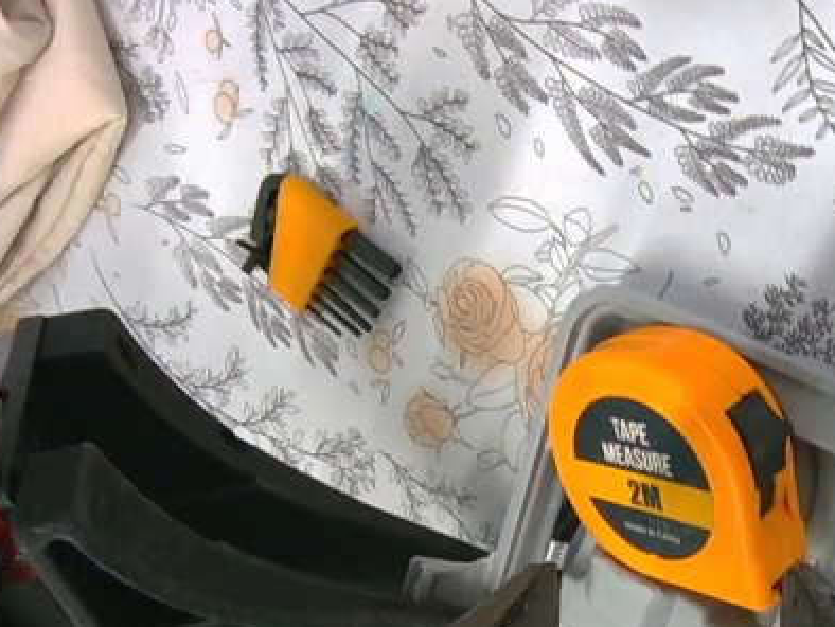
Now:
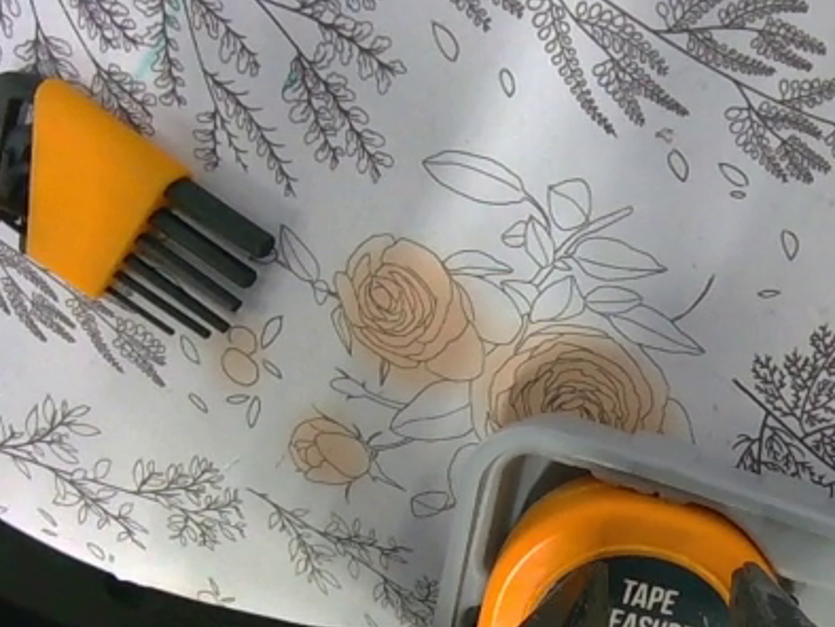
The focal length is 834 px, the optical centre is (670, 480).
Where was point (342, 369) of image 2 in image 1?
[438, 358]
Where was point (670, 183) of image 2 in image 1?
[641, 205]
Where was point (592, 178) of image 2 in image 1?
[591, 207]
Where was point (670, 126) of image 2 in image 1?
[639, 164]
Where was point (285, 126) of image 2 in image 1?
[412, 191]
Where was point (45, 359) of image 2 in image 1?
[275, 360]
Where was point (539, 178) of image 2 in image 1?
[558, 211]
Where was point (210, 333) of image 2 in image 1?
[362, 334]
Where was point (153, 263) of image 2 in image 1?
[333, 287]
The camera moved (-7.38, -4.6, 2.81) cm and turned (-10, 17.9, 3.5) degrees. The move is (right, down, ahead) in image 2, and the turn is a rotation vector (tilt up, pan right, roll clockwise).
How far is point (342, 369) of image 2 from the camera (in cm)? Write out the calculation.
Match in image 1: (438, 358)
Lens distortion: small
Corrected for the turn = (438, 358) rotated by (10, -17.9, -3.5) degrees = (85, 197)
Shift in x = 85 - 342 = -257 px
Pixels from centre = 85 - 670 = -585 px
Depth = (focal length * move right - pixels from centre * move ahead) / shift = (834 * (-7.38) - (-585) * 2.81) / (-257) = (-6154.92 - (-1643.85)) / (-257) = -4511.07 / (-257) = 17.6 cm
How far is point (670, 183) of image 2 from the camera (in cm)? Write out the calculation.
Match in image 1: (641, 205)
Lens distortion: small
Corrected for the turn = (641, 205) rotated by (10, -17.9, -3.5) degrees = (329, 16)
Shift in x = 329 - 670 = -341 px
Pixels from centre = 329 - 670 = -341 px
Depth = (focal length * move right - pixels from centre * move ahead) / shift = (834 * (-7.38) - (-341) * 2.81) / (-341) = (-6154.92 - (-958.21)) / (-341) = -5196.71 / (-341) = 15.2 cm
